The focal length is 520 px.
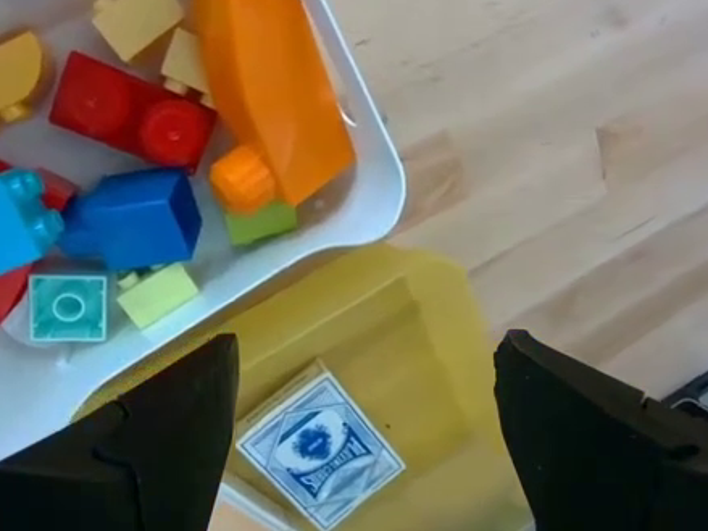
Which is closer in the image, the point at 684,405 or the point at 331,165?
the point at 331,165

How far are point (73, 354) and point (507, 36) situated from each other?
278mm

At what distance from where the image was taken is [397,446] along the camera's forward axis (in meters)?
0.342

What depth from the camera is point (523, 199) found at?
0.325 m

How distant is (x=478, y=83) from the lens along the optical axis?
29.2 cm

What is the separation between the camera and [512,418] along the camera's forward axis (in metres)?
0.097

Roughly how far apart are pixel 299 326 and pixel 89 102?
12.5cm

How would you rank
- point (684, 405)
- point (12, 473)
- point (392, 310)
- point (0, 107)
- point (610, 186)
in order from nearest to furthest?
1. point (12, 473)
2. point (0, 107)
3. point (392, 310)
4. point (610, 186)
5. point (684, 405)

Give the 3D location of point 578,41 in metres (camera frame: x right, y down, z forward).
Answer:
(0.128, -0.129, 0.306)

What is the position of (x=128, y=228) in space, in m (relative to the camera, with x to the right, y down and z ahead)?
(-0.092, -0.015, 0.206)

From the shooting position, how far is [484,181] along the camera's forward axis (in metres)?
0.312

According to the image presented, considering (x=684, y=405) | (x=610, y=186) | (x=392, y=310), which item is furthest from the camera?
(x=684, y=405)

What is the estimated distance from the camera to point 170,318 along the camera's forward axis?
228mm

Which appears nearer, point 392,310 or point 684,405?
point 392,310

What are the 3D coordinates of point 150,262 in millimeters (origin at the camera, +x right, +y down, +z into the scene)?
(-86, -1, 215)

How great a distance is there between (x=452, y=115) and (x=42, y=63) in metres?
0.201

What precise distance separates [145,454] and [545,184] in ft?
1.018

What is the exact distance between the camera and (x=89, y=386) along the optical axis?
208 millimetres

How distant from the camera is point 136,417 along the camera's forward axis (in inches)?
2.65

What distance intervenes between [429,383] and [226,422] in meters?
0.258

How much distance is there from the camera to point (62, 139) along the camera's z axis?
220 millimetres

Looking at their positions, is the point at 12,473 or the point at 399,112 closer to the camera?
the point at 12,473

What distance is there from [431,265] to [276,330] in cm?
8.0
